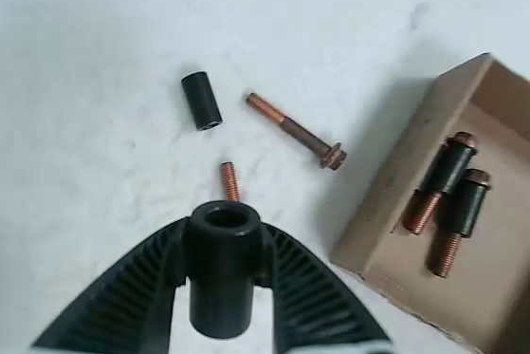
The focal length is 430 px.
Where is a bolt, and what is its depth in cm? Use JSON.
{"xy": [294, 131], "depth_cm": 27.3}
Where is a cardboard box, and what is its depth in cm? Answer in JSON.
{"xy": [396, 188], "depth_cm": 24.9}
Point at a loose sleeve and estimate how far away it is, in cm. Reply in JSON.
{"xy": [202, 102], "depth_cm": 26.2}
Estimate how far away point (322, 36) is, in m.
0.290
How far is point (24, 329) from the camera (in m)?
0.256
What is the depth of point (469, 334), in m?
0.285
